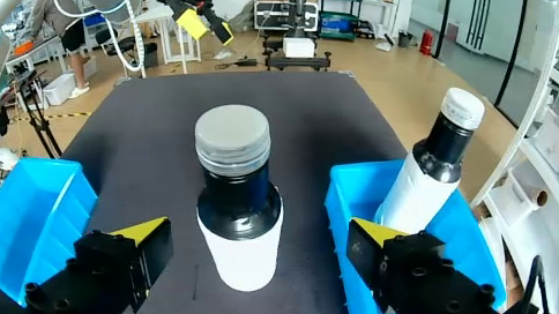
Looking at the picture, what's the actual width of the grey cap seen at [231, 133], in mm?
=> 38
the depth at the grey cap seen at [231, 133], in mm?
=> 122
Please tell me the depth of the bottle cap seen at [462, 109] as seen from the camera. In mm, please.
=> 151
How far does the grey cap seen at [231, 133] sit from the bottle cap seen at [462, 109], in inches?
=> 7.0
